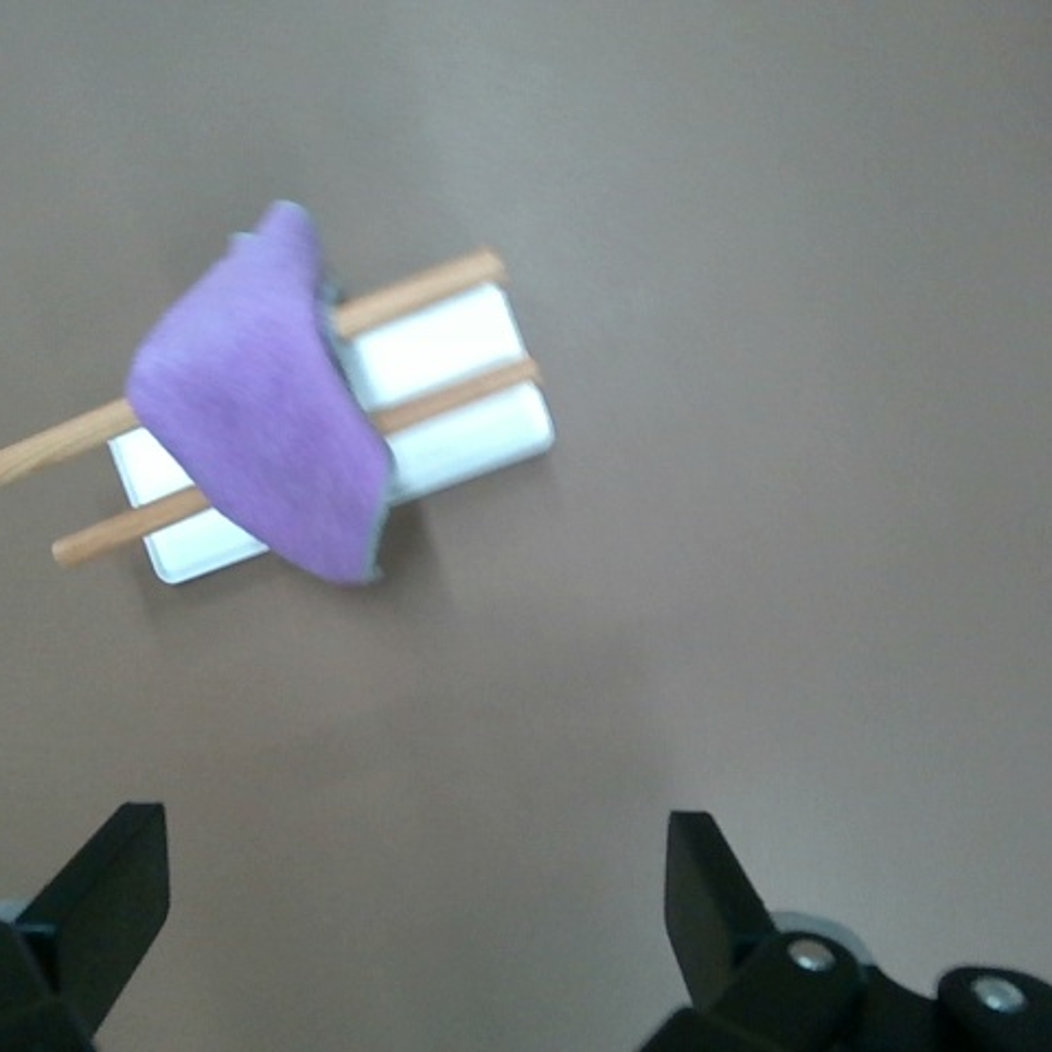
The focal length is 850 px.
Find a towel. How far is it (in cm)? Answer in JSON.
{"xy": [237, 389], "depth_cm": 34.5}
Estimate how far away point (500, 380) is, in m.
0.38
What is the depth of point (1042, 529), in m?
0.45
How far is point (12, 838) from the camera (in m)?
0.51
